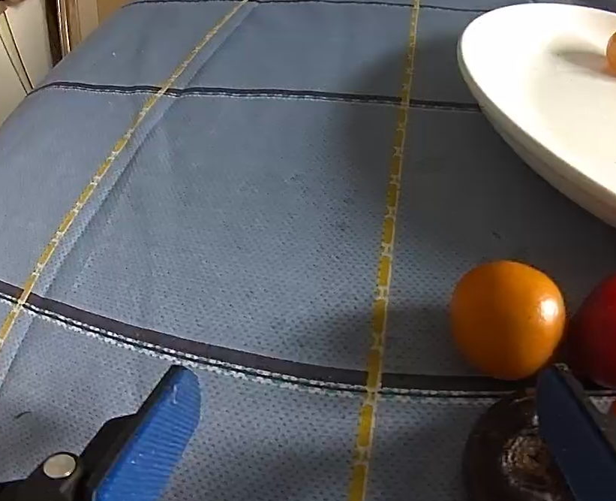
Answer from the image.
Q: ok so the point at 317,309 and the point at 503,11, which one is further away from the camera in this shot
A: The point at 503,11
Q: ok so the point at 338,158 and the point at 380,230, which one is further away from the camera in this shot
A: The point at 338,158
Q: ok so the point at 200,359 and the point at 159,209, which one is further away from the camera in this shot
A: The point at 159,209
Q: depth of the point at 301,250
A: 187 mm
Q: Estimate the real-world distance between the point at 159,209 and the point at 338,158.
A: 90 mm
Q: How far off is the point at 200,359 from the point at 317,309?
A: 46 mm
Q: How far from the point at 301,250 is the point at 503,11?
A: 212 mm
